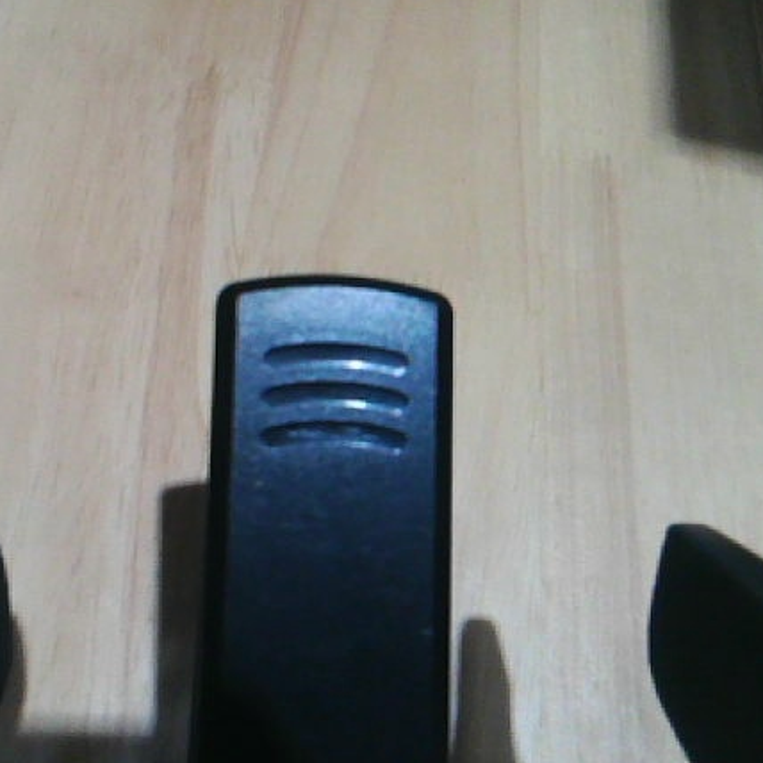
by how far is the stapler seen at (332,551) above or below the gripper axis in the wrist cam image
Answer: Up: 0.4 inches
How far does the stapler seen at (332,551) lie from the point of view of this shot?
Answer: Approx. 4.3 inches
